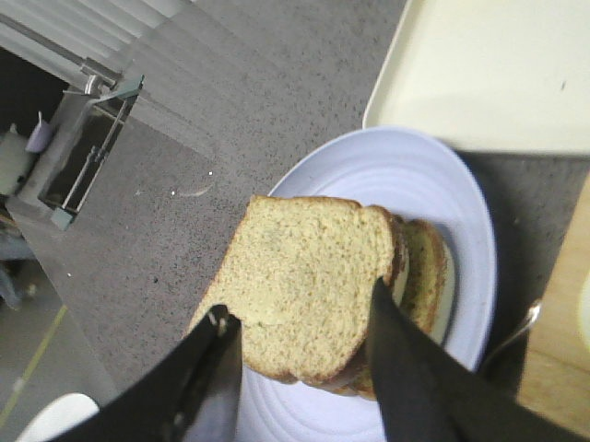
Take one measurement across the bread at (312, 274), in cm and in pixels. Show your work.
Real size ≈ 10.9 cm
Edges: (263, 374), (349, 200)
Size in the image = √((349 - 263)² + (374 - 200)²) = 194 px
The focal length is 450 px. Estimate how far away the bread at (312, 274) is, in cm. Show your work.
Depth = focal length · real size / size in the image = 450 · 10.9 / 194 = 25.3 cm
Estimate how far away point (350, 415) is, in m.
0.261
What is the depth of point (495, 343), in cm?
21.8
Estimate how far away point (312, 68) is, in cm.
45.5
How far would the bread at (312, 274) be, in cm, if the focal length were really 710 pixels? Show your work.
Depth = focal length · real size / size in the image = 710 · 10.9 / 194 = 39.9 cm
